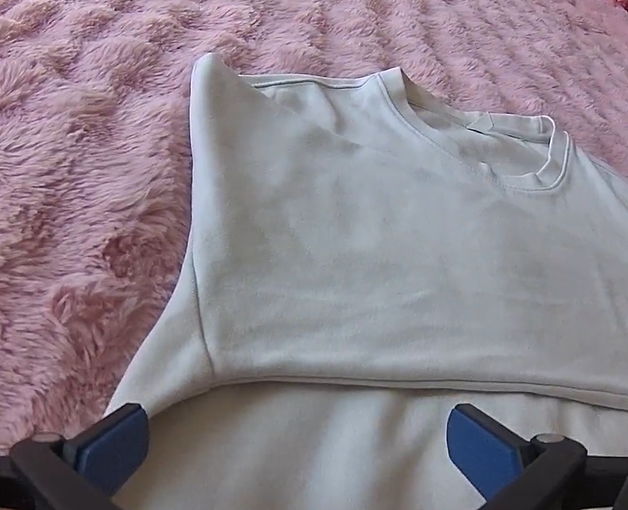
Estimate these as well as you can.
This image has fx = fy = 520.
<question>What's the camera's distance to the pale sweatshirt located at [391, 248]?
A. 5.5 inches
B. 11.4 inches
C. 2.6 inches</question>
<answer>B</answer>
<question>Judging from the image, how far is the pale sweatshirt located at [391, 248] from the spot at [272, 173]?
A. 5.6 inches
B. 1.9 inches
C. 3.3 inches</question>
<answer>C</answer>
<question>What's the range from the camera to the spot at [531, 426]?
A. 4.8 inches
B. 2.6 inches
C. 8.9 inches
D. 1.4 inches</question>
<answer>C</answer>
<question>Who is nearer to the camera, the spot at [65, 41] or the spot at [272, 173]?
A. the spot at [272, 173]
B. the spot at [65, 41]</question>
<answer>A</answer>
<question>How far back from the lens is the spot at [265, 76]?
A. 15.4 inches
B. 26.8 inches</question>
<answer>A</answer>
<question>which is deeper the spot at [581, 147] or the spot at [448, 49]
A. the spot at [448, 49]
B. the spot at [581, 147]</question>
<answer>A</answer>
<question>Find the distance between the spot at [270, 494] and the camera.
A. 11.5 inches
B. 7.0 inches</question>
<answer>B</answer>
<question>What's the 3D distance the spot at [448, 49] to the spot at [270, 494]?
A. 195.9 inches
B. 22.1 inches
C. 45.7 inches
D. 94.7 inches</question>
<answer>B</answer>
